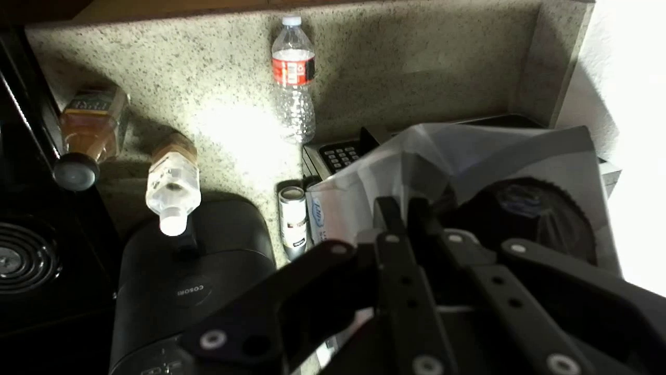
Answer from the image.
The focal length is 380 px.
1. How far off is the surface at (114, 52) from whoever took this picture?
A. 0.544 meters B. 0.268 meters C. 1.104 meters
A.
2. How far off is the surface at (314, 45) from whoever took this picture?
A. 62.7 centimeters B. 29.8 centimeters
A.
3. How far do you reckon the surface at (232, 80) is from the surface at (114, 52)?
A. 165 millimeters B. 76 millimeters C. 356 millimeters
A.
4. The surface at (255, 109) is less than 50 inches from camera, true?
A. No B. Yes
B.
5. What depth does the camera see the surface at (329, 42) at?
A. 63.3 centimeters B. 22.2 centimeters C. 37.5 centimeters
A.
